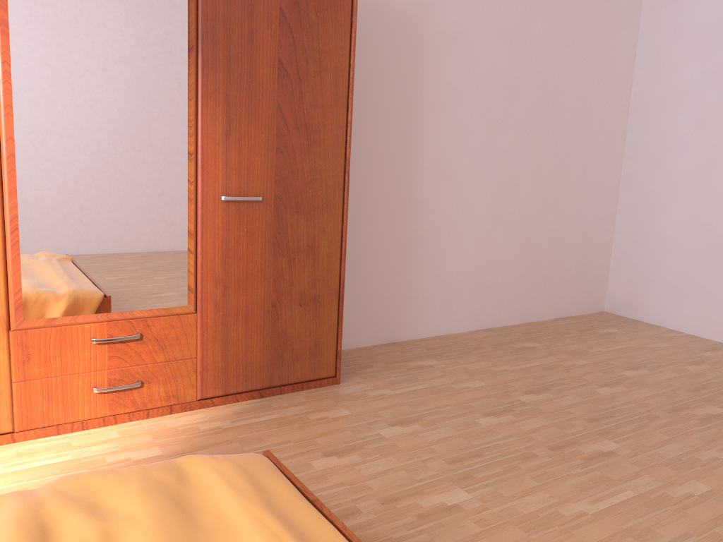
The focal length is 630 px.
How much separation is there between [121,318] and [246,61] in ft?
3.73

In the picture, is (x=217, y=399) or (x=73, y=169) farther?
(x=217, y=399)

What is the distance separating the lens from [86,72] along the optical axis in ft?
7.26

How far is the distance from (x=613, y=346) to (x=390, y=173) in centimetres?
180

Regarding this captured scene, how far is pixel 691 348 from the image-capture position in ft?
13.1

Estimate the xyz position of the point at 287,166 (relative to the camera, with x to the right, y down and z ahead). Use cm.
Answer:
(-32, -45, 270)

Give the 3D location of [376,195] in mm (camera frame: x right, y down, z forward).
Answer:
(86, -426, 3544)

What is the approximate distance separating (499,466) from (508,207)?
220 cm

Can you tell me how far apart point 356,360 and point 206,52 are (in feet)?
5.79

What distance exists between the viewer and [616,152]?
4.65 m

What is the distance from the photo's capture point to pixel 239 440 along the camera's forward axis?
7.93 ft

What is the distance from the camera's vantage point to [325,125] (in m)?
2.77

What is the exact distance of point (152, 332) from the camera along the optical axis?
8.27ft

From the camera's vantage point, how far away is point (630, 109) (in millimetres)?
4627

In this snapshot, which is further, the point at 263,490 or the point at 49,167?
the point at 49,167

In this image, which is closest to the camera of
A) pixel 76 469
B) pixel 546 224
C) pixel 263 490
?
pixel 263 490

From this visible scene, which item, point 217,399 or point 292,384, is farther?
point 292,384

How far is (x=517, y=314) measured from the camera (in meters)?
4.37

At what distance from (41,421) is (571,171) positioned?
142 inches

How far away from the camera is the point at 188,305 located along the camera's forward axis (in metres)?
2.58

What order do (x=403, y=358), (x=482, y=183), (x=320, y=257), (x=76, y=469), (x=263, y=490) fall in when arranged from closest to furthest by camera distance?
1. (x=263, y=490)
2. (x=76, y=469)
3. (x=320, y=257)
4. (x=403, y=358)
5. (x=482, y=183)

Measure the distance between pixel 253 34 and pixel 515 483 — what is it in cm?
199

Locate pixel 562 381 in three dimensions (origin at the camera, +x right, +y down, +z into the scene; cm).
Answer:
(105, 58, 327)
